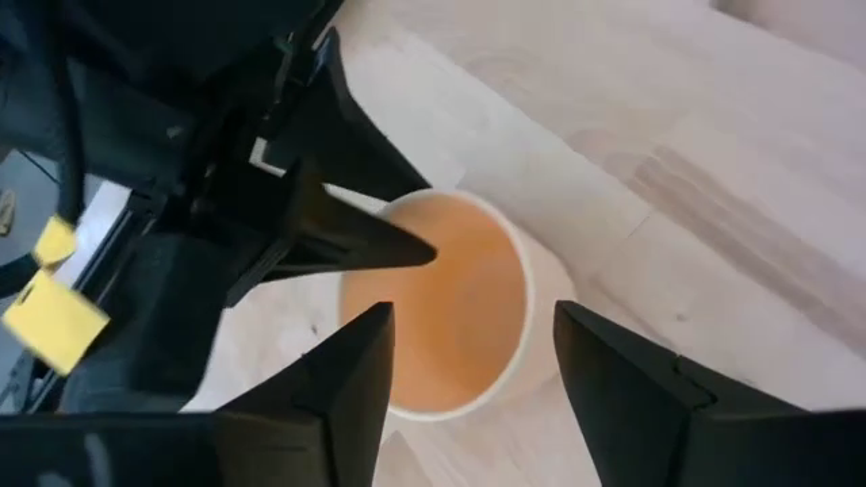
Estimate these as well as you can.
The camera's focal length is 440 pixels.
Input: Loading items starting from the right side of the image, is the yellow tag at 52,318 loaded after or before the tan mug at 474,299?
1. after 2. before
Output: 1
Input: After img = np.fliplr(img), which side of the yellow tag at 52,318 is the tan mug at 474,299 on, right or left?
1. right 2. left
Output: 2
